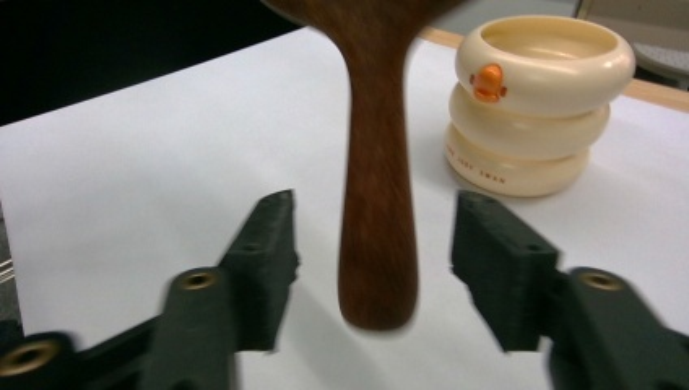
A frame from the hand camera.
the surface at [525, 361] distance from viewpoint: 0.17 metres.
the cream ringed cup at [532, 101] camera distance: 0.20 metres.
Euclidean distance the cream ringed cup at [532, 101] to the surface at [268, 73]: 0.33 metres.
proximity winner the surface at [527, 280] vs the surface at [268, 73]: The surface at [527, 280].
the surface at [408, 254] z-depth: 0.10 metres.
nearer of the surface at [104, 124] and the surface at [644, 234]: The surface at [644, 234].
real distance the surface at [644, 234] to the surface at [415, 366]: 0.18 metres.
